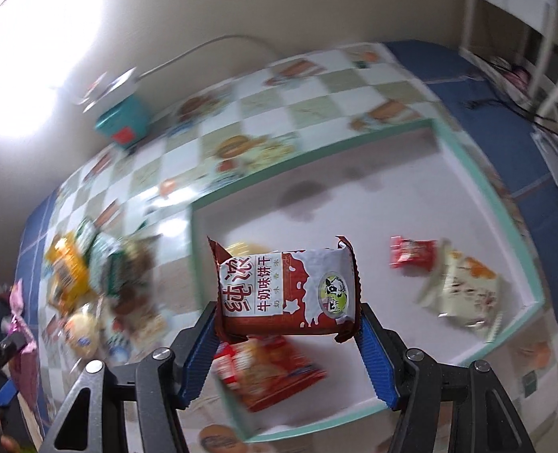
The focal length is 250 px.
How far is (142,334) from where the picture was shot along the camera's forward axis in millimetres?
228

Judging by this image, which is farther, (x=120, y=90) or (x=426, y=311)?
(x=120, y=90)

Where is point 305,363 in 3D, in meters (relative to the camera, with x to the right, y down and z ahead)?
(0.020, 0.104, 0.166)

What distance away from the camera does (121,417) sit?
1.96 inches

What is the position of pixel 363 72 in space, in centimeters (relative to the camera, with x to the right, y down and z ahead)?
(13.4, -25.4, 32.5)

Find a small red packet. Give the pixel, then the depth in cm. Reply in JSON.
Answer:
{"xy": [411, 257], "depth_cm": 18.2}

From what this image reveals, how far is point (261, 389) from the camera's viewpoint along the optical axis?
150 millimetres

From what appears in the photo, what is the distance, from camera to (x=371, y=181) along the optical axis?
23.8 centimetres

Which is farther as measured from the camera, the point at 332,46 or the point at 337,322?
the point at 332,46

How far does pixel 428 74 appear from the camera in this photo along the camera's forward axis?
0.300m

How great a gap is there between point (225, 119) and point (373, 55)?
0.285m

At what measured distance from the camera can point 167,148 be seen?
35.1 cm

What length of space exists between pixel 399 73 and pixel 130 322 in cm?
52.4

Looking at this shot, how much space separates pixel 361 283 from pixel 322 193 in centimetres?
9.8

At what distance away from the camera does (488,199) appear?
0.179 m

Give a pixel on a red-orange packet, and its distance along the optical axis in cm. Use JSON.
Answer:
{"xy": [273, 371], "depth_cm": 15.7}

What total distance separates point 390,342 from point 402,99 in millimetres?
332

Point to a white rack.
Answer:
[553, 56]

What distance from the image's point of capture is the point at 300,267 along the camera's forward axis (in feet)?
0.341

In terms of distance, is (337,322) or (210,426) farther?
(210,426)

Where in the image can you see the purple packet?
[18, 319]

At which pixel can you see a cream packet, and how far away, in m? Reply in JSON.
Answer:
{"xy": [461, 291], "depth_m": 0.154}
